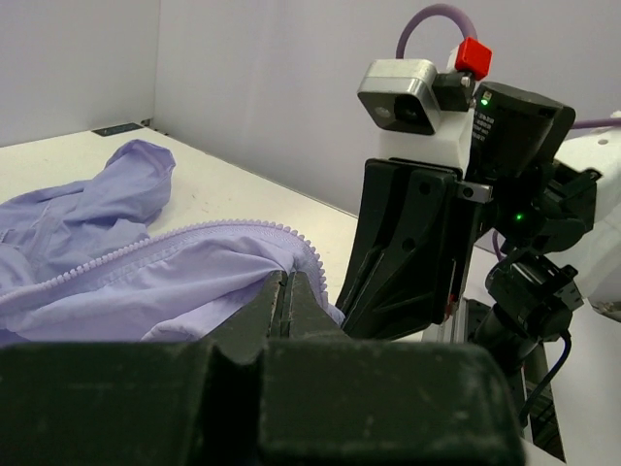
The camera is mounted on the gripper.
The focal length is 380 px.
<question>Tell me the distance from the viewpoint to pixel x=596, y=336.</question>
<answer>60 cm</answer>
<question>How far from the camera would you say pixel x=165, y=159 is?</question>
<answer>57 cm</answer>
<question>Answer this for the image: pixel x=447, y=83 closer to the camera than pixel x=580, y=216?</question>
<answer>yep</answer>
<question>Identify the one closer to the camera: pixel x=340, y=212 or pixel x=571, y=68.</question>
<answer>pixel x=571, y=68</answer>
